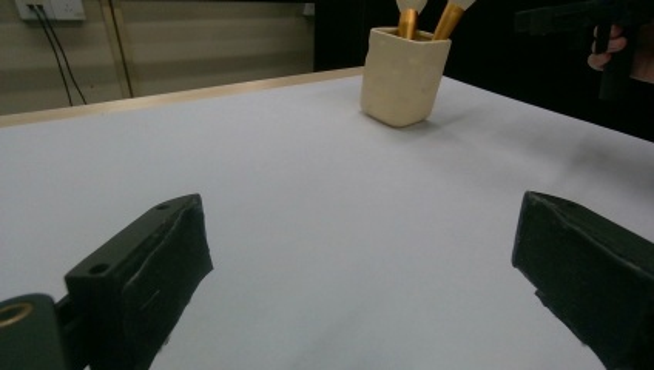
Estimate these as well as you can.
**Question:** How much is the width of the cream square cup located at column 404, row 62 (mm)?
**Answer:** 97 mm

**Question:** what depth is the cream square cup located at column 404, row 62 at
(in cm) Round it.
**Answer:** 39 cm

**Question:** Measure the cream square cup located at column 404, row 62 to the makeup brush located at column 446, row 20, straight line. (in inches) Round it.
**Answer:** 3 in

